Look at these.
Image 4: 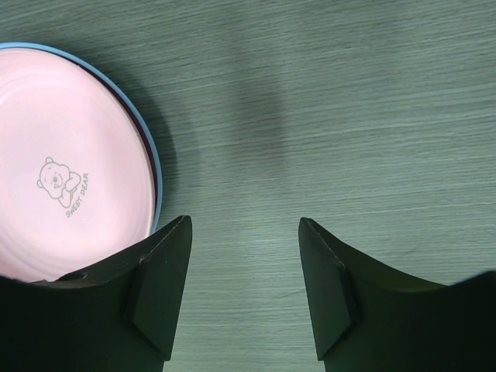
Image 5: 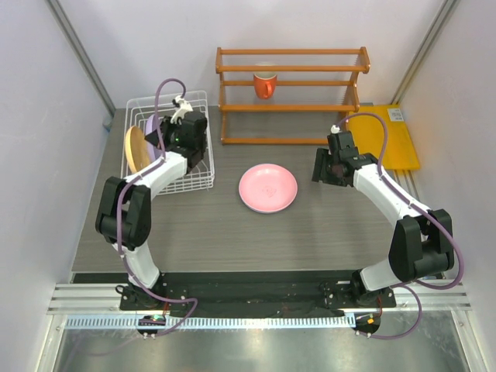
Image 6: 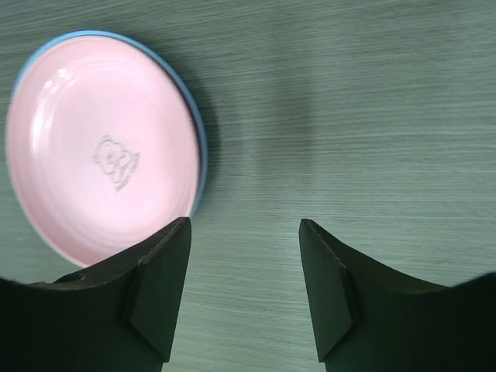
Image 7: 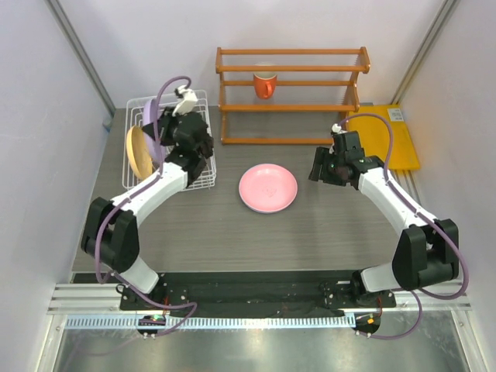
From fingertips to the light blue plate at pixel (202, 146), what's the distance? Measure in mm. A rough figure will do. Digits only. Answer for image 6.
103
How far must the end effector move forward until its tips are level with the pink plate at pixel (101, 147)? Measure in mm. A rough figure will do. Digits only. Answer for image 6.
120
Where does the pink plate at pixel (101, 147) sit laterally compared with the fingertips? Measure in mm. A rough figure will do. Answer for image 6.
132 to the left
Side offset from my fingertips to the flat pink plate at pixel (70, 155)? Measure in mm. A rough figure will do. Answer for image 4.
140 to the left
